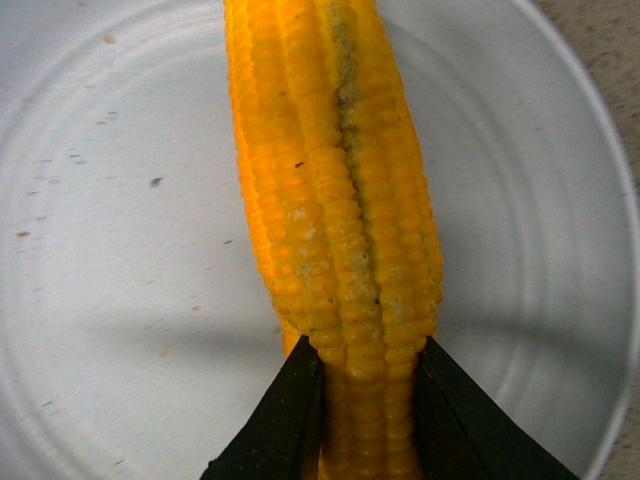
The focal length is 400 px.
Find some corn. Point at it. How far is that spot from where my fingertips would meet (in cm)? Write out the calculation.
Where the fingertips would meet: at (351, 334), depth ≈ 10.0 cm
Corn: at (334, 184), depth ≈ 8.2 cm
Forward = object depth − fingertip depth = 8.2 − 10.0 = -1.8 cm
Right of the fingertips ≈ -0.5 cm
Down from the fingertips ≈ -3.5 cm
Straight-line distance = √(forward² + right² + down²) = √((-1.8)² + (-0.5)² + (-3.5)²) = 4.0 cm
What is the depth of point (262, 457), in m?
0.060
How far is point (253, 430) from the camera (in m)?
0.066
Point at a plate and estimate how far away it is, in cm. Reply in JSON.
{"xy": [141, 354], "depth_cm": 13.3}
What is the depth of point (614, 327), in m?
0.116
